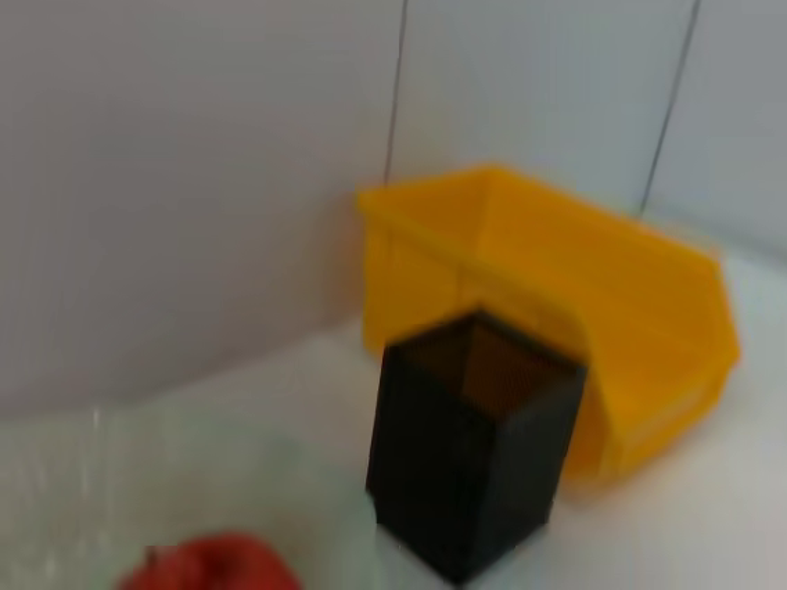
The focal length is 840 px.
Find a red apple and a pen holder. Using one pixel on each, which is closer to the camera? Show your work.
Red apple: at (209, 569), depth: about 32.5 cm
Pen holder: at (471, 457), depth: about 37.4 cm
Comparison: 32.5 < 37.4
Closer: red apple
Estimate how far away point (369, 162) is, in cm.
58.1
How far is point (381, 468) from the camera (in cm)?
42.4
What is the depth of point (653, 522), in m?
0.477
